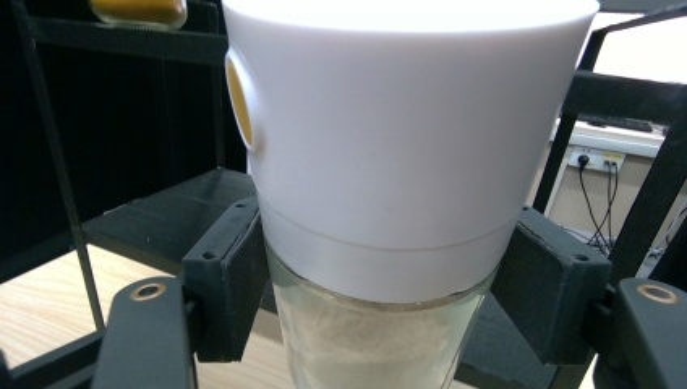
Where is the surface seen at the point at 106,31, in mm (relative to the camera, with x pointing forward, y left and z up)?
(207, 140, 96)

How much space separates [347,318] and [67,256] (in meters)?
0.529

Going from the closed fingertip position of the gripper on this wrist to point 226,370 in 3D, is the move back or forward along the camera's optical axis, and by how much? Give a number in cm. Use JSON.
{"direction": "forward", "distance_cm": 20.9}

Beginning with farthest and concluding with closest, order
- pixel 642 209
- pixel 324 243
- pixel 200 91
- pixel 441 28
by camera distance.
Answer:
pixel 200 91
pixel 642 209
pixel 324 243
pixel 441 28

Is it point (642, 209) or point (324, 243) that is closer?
point (324, 243)

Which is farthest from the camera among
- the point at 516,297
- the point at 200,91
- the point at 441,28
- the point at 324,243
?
the point at 200,91

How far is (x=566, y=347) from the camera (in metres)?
0.077

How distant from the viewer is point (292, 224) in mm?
69

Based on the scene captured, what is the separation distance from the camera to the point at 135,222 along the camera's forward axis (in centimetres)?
29.8

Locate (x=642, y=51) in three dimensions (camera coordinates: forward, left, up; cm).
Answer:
(152.1, -130.0, 62.4)

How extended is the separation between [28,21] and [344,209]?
0.284 m

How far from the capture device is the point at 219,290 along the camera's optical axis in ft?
0.237

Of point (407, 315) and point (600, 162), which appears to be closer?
point (407, 315)

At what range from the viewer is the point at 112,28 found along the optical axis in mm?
205

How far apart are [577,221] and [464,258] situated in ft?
5.289

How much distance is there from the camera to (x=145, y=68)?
1.179m

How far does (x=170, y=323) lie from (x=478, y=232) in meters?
0.058

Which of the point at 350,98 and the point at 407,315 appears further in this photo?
the point at 407,315

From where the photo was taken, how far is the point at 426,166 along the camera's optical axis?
5.5 centimetres

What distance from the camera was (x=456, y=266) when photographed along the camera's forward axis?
0.229 ft

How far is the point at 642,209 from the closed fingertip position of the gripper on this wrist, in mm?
119

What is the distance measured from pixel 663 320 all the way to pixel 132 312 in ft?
0.305

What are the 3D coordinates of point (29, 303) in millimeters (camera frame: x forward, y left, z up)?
(377, 337, -118)

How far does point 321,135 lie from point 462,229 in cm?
3.1

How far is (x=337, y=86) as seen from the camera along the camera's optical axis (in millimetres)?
50

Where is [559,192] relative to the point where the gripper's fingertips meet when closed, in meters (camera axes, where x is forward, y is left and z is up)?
(1.270, -0.845, 0.016)

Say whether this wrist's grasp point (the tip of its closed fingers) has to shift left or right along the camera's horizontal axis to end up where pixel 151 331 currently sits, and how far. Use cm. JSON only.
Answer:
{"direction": "left", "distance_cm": 4.1}
